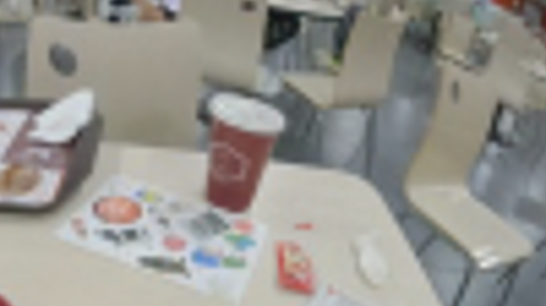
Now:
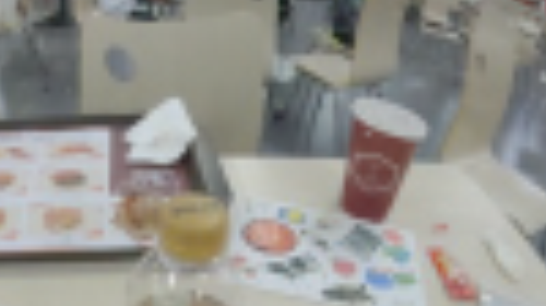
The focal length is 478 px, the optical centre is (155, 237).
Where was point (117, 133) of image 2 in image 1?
[31, 116]
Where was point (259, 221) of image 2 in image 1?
[116, 197]
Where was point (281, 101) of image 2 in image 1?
hidden
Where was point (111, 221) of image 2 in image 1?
out of view
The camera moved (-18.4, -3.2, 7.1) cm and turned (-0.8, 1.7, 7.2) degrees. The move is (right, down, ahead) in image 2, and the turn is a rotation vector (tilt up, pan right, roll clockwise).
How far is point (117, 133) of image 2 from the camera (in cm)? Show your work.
Same point in image 1: (31, 116)
Lens distortion: too large to triangulate
Estimated depth ~ 63.4 cm
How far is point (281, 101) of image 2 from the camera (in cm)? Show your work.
Same point in image 1: hidden, so can't triangulate
Estimated depth ~ 270.8 cm
